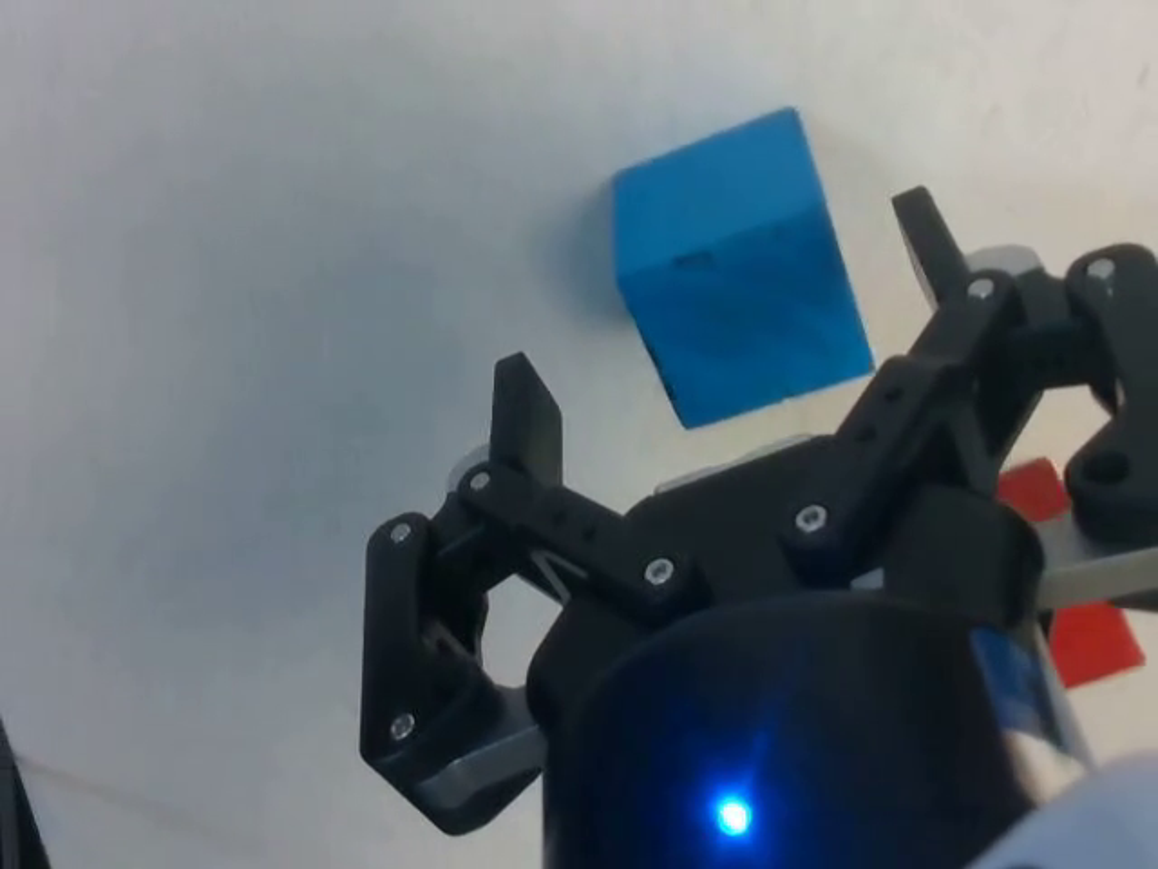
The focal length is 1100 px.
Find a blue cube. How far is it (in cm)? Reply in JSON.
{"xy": [730, 267], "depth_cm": 24.3}
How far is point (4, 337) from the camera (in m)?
0.325
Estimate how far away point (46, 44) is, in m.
0.269
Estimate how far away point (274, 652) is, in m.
0.418
